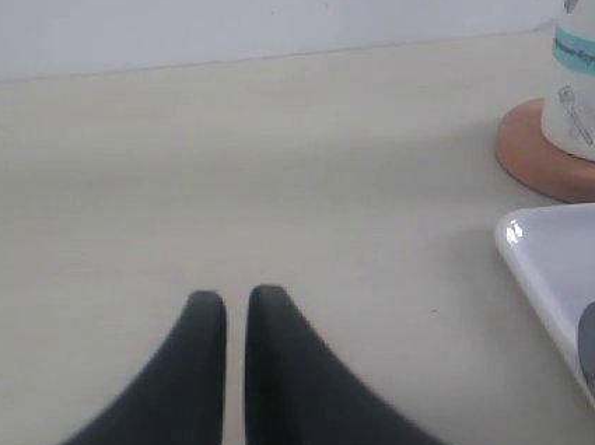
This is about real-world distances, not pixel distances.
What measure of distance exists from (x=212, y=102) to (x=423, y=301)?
29.7 cm

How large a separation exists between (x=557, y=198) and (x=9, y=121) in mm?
442

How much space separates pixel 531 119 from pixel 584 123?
0.204 feet

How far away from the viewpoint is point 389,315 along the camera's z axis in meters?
0.381

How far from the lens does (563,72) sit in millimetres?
453

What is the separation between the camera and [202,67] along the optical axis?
666mm

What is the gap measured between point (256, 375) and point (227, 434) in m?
0.235

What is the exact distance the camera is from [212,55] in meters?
0.665

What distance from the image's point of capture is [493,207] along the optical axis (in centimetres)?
46.2

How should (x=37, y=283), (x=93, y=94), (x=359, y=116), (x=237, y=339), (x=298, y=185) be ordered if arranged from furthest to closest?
(x=93, y=94), (x=359, y=116), (x=298, y=185), (x=37, y=283), (x=237, y=339)

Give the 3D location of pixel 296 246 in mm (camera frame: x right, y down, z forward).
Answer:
(-1, 15, 431)

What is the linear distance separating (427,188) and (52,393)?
0.276 m

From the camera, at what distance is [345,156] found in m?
0.519

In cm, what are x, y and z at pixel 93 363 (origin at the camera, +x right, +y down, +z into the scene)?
(-10.6, 7.3, 35.4)

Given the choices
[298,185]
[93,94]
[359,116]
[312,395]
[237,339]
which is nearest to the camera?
[312,395]

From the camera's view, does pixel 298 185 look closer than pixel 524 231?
No

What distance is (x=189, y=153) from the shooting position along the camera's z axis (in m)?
0.529

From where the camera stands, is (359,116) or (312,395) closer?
(312,395)

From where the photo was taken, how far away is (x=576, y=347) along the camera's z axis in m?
0.349

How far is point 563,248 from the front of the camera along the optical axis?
42.1 cm

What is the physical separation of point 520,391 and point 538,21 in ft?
1.580

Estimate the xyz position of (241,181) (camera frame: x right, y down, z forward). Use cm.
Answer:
(-4.0, -3.0, 49.4)
